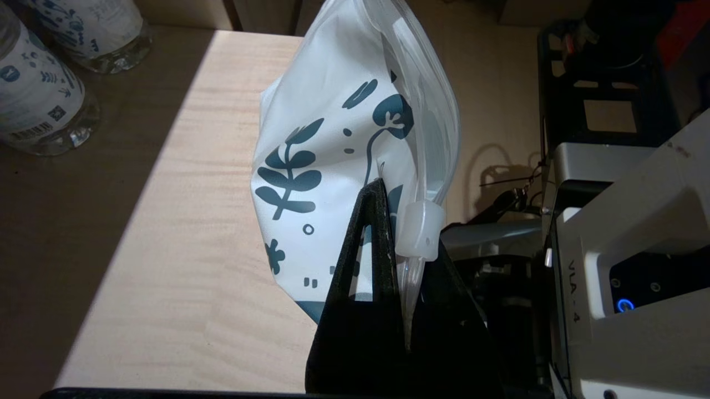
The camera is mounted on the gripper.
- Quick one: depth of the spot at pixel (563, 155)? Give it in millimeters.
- approx. 426mm
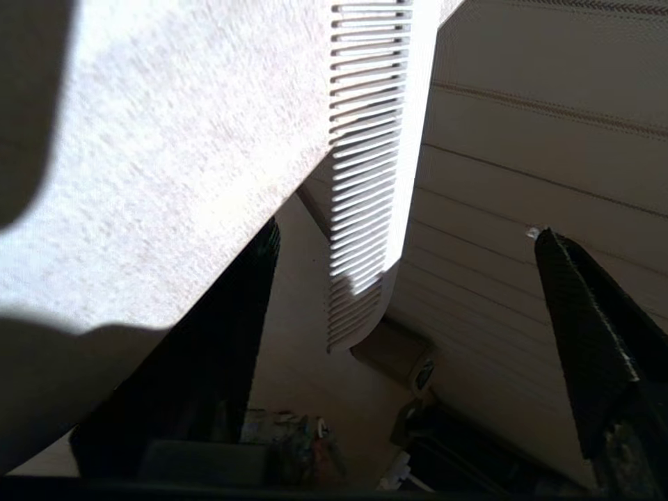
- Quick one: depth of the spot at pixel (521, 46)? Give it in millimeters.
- approx. 411mm
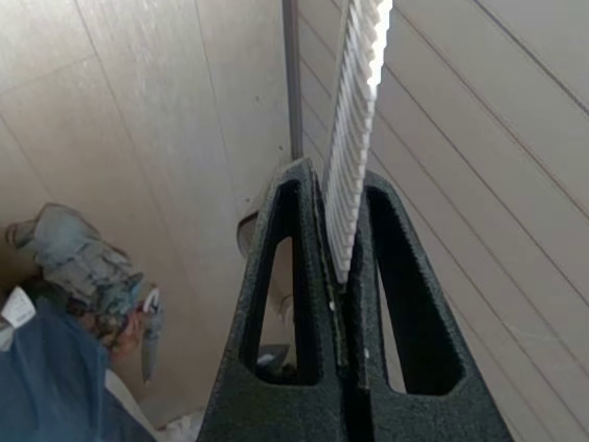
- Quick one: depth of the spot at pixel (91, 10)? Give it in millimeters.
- approx. 1085mm
